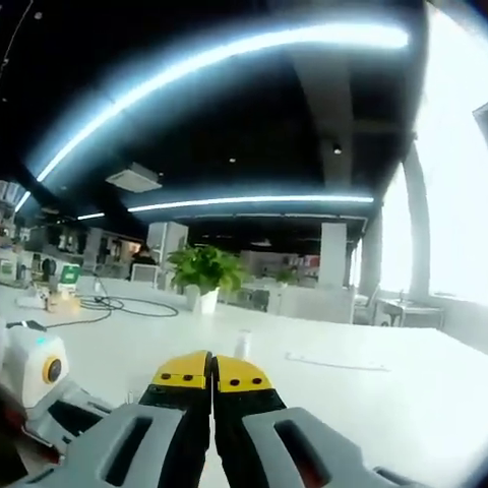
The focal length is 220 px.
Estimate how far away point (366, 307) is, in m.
2.116
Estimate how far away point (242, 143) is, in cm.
266.4
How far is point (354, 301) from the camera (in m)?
1.006
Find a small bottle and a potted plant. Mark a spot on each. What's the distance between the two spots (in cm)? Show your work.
Small bottle: pixel (241, 344), depth ≈ 30.4 cm
Potted plant: pixel (203, 271), depth ≈ 90.0 cm
Offset in the image plane ≈ 10.7 cm
Depth offset = 90.0 - 30.4 = 59.6 cm
Distance = sqrt(offset in the image plane^2 + depth offset^2) = sqrt(10.7^2 + 59.6^2) = 60.6 cm
